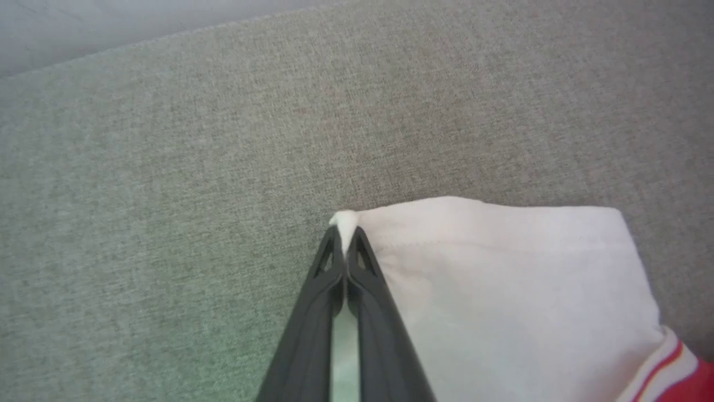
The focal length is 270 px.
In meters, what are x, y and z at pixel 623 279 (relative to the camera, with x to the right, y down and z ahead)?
(0.118, 0.036, 0.112)

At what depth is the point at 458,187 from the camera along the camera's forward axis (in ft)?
0.392

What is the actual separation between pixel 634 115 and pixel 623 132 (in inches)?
0.61

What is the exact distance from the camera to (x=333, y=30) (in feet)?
0.475

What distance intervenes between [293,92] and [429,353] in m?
0.128

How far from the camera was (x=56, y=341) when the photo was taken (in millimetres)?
98

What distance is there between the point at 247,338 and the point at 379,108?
4.41 inches

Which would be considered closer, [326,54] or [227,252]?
[227,252]

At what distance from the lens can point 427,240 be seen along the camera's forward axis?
0.365ft

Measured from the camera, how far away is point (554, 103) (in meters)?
0.136

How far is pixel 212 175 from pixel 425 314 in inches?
4.14

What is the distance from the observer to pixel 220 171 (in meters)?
0.117

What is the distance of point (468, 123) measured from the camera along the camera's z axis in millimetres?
129

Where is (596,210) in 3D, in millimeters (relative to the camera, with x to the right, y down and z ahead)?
(111, 6, 119)

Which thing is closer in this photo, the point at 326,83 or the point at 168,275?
the point at 168,275

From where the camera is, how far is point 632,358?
0.337 feet

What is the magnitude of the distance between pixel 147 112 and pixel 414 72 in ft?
0.431

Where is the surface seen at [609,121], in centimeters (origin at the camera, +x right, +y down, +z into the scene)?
(13.3, -3.9, 13.4)

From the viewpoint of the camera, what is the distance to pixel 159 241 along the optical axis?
0.354 feet

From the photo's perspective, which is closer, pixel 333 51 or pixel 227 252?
pixel 227 252

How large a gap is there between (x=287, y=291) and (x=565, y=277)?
11.5 cm
